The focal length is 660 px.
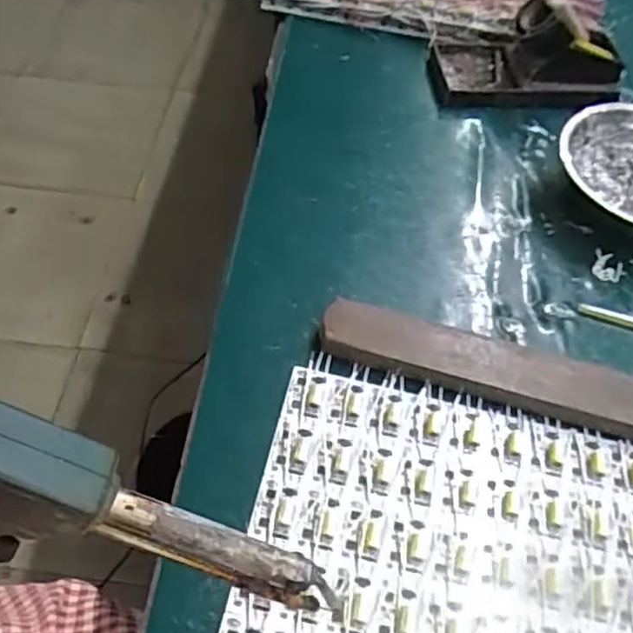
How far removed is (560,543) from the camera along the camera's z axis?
0.337 metres

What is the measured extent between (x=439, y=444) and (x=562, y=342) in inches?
4.57

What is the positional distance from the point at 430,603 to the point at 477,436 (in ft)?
0.309

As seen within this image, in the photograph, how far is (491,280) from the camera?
437mm

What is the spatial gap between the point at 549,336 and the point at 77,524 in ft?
1.022

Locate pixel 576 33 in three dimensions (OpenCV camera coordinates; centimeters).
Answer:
(19.8, -21.7, 51.3)

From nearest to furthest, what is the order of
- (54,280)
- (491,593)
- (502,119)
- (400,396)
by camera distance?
(491,593), (400,396), (502,119), (54,280)

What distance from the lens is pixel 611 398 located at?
1.219 ft

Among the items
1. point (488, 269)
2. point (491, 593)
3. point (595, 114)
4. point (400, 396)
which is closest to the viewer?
point (491, 593)

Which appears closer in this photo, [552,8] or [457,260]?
[457,260]

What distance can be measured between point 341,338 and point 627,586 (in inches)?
7.55

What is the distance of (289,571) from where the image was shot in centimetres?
24.2

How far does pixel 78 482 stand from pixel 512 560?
0.222m

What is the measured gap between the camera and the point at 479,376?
1.241 ft

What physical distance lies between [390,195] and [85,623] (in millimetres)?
345

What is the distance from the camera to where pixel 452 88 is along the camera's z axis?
1.797 ft

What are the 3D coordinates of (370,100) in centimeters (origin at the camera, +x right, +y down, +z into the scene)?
(4.4, -17.6, 54.0)

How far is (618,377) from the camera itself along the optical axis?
379mm

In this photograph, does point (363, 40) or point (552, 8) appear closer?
point (552, 8)

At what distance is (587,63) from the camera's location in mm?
539

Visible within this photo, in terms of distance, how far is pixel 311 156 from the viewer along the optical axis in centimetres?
51.3

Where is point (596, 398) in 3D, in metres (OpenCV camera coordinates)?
(0.156, 0.046, 0.371)

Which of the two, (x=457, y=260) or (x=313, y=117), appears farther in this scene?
(x=313, y=117)
